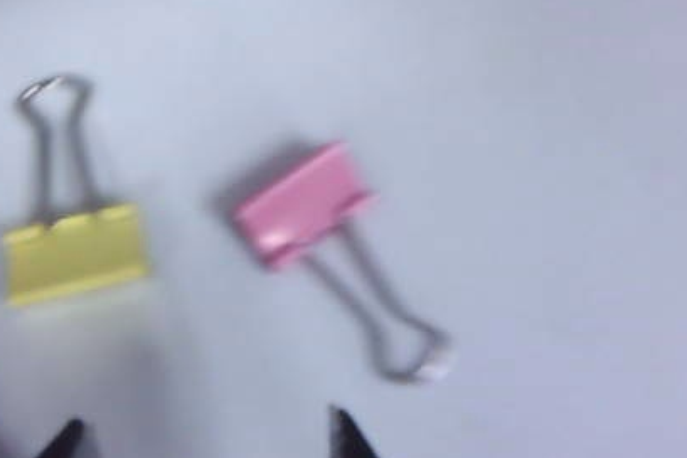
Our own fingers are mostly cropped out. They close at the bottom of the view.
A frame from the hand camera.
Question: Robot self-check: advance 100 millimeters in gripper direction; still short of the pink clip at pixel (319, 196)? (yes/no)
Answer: No

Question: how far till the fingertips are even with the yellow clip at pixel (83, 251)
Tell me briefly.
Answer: Around 50 millimeters forward.

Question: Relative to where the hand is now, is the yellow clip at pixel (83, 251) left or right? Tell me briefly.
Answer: My answer: left.

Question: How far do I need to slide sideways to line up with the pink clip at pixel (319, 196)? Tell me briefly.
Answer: Looks like 15 millimeters to the right.

